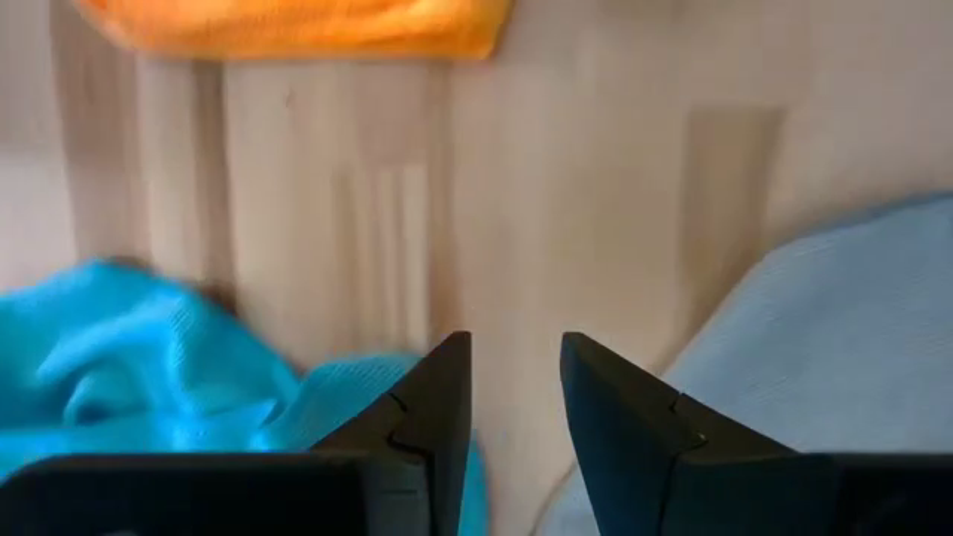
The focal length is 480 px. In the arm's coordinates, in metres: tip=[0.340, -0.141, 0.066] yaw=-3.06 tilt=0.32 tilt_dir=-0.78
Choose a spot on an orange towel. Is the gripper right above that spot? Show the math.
Orange towel: pixel (197, 29)
Going straight down, the gripper lands at: (550, 303)
Gap right in the picture: about -0.138 m
Gap up in the picture: about 0.106 m
Picture right, in the arm's axes = (cos(yaw), sin(yaw)) = (cos(-3.06), sin(-3.06)) = (-0.997, -0.082)
Picture up, in the arm's axes = (-sin(yaw), cos(yaw)) = (0.082, -0.997)
Move = gap right * picture right + gap up * picture up = -0.138 * (-0.997, -0.082) + 0.106 * (0.082, -0.997) = (0.146, -0.094) m
Goal = tip + move = (0.340, -0.141) + (0.146, -0.094) = (0.486, -0.235) m
Length of the move = sqrt(0.146^2 + (-0.094)^2) = 0.174 m
Lined up (within 0.02 m)? 0.174 >= 0.02, so no
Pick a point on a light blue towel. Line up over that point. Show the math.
Light blue towel: pixel (137, 374)
Going straight down, the gripper lands at: (550, 303)
Gap right in the picture: about -0.189 m
Gap up in the picture: about -0.041 m
Picture right, in the arm's axes = (cos(yaw), sin(yaw)) = (cos(-3.06), sin(-3.06)) = (-0.997, -0.082)
Picture up, in the arm's axes = (-sin(yaw), cos(yaw)) = (0.082, -0.997)
Move = gap right * picture right + gap up * picture up = -0.189 * (-0.997, -0.082) + (-0.041) * (0.082, -0.997) = (0.185, 0.056) m
Goal = tip + move = (0.340, -0.141) + (0.185, 0.056) = (0.525, -0.085) m
Length of the move = sqrt(0.185^2 + 0.056^2) = 0.193 m
Lined up before moving (within 0.02 m)? 0.193 >= 0.02, so no
